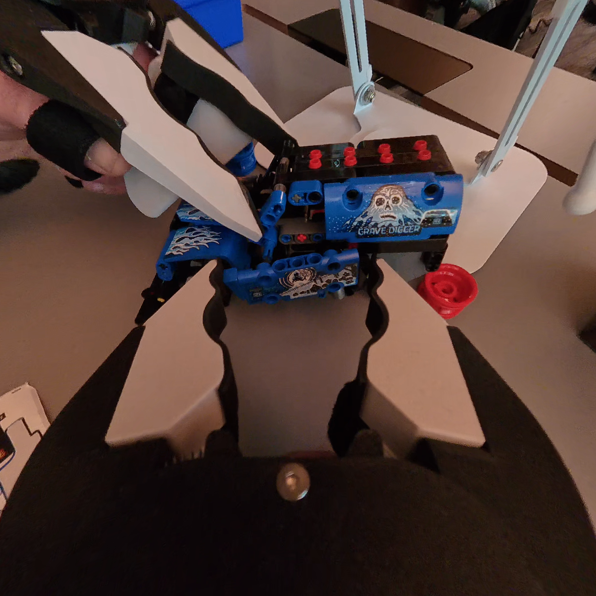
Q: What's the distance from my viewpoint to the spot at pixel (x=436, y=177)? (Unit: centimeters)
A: The depth is 11.4 centimeters.
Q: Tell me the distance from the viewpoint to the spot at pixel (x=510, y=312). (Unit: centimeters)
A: About 18.7 centimeters from the camera.
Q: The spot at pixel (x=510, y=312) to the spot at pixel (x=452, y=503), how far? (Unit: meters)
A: 0.180 meters or so.
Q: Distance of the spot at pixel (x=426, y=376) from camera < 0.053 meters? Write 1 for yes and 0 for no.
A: 0
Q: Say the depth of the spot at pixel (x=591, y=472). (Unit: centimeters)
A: Its depth is about 14.7 centimeters.
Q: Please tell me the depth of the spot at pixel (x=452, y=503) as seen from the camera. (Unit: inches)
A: Looks like 1.9 inches.
